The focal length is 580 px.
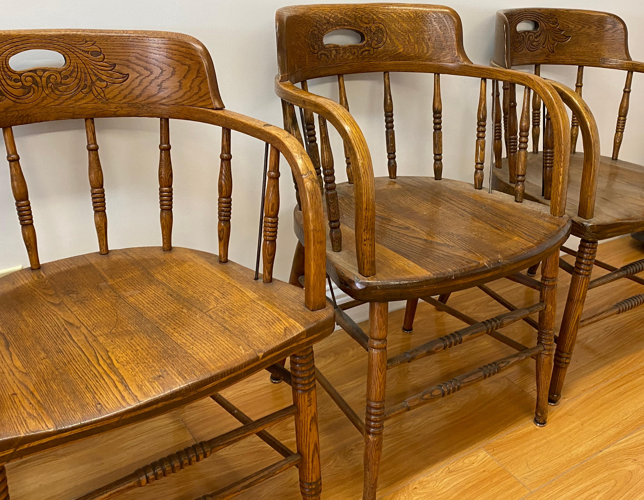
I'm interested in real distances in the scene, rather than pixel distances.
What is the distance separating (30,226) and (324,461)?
2.34 feet

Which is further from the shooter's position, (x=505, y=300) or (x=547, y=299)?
(x=505, y=300)

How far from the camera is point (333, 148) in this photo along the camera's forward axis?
4.63 ft

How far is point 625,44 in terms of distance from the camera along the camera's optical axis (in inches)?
57.7

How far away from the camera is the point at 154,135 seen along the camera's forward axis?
1.17 meters

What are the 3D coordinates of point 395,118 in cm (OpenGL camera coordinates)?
(19, 34, -147)

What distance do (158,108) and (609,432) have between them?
1120 mm

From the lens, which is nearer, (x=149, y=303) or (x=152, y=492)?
(x=149, y=303)

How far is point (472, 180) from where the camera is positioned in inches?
66.9

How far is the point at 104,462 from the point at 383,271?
710 millimetres

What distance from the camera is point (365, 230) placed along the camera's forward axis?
0.86 m

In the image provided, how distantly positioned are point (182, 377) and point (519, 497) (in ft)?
2.43

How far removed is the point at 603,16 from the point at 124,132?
47.6 inches

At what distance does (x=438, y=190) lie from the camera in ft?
4.08

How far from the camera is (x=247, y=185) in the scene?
1.32 meters

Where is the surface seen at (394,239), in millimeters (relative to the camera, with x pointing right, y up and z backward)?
(128, 18, -1016)

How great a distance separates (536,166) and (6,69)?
1.16m

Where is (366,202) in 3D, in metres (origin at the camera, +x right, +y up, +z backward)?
(0.06, 0.07, -0.84)

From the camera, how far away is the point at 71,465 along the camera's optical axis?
3.76 feet

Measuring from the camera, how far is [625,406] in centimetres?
130

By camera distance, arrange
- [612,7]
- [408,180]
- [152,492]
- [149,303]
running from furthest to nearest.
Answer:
[612,7] > [408,180] > [152,492] > [149,303]

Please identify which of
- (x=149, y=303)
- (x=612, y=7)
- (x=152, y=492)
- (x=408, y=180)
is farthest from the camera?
(x=612, y=7)

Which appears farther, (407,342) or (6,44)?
(407,342)
